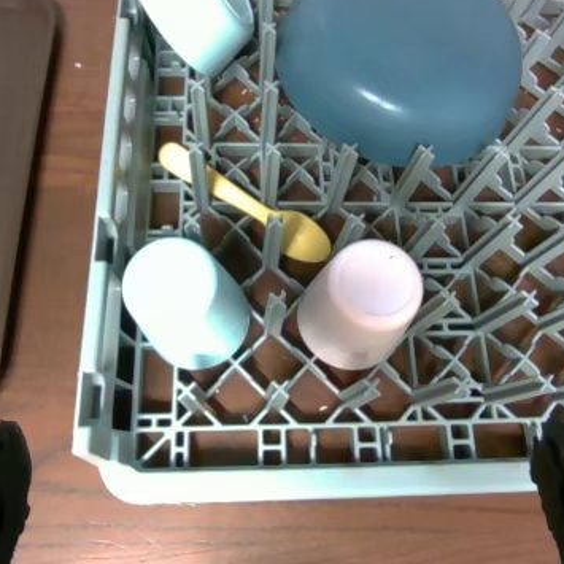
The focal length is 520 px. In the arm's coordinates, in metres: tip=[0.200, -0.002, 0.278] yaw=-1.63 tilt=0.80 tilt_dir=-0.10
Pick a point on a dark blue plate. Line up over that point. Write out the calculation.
Dark blue plate: pixel (396, 65)
Going straight down, the gripper lands at: (255, 473)
Gap right in the picture ≈ 0.093 m
Gap up in the picture ≈ 0.270 m
Picture right, in the arm's axes = (cos(yaw), sin(yaw)) = (cos(-1.63), sin(-1.63)) = (-0.059, -0.998)
Picture up, in the arm's axes = (-sin(yaw), cos(yaw)) = (0.998, -0.059)
Move = gap right × picture right + gap up × picture up = 0.093 × (-0.059, -0.998) + 0.270 × (0.998, -0.059) = (0.264, -0.109) m
New position = tip + move = (0.200, -0.002) + (0.264, -0.109) = (0.464, -0.111) m
Distance to move = √(0.264² + (-0.109)²) = 0.286 m
Lined up to begin with (within 0.02 m)? 0.286 ≥ 0.02, so no
